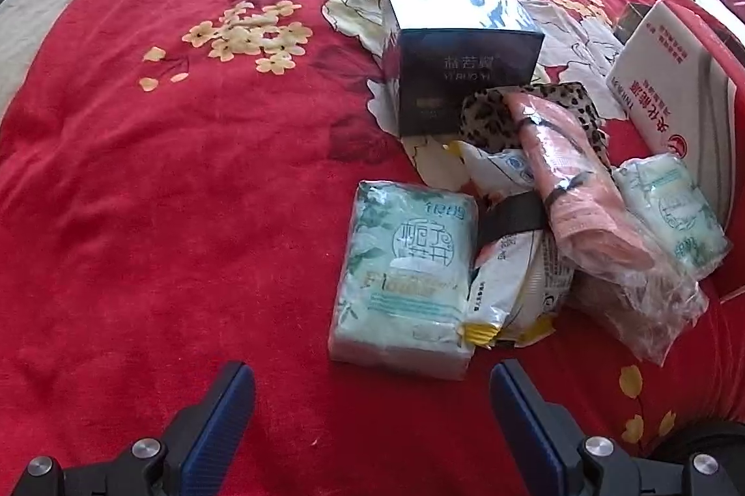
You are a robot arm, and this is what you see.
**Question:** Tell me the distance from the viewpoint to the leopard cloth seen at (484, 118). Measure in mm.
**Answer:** Somewhere near 197 millimetres.

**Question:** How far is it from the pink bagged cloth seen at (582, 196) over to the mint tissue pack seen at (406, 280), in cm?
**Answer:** I get 7.1 centimetres.

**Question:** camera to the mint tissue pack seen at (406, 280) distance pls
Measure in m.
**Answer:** Its depth is about 0.145 metres.

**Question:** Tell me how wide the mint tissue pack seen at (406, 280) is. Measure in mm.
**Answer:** Around 48 millimetres, I'd say.

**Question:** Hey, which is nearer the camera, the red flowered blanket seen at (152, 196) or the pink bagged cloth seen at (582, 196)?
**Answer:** the pink bagged cloth

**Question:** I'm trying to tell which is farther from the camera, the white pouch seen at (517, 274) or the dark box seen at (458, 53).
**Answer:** The dark box, I'd say.

